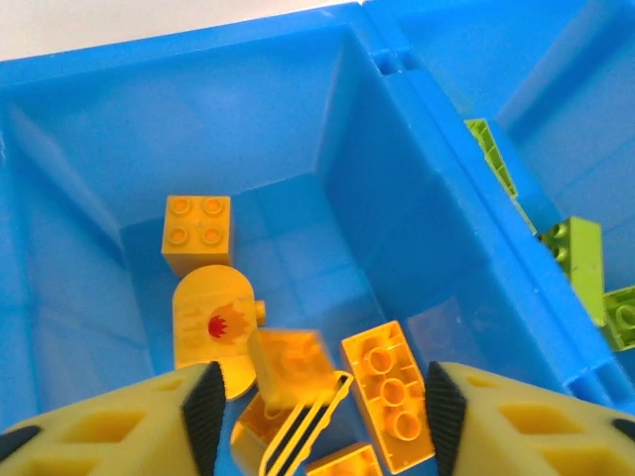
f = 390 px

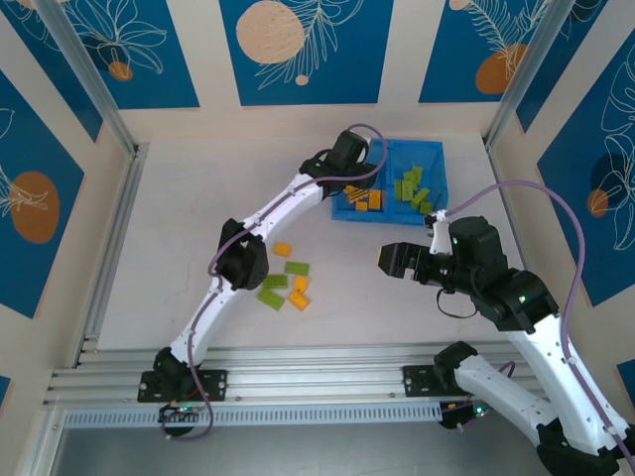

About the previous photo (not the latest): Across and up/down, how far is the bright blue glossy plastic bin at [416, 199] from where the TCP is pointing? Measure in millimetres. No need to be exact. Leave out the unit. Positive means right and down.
+38, -18
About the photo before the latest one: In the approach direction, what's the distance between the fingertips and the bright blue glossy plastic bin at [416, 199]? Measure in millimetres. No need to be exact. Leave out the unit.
80
